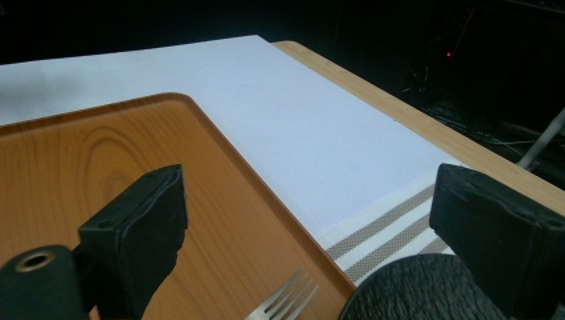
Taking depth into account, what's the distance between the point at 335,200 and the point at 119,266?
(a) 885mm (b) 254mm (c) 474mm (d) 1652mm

b

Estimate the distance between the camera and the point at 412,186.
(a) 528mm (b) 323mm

b

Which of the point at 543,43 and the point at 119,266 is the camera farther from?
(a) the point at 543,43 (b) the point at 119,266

a

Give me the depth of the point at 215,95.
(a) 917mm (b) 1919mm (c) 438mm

c

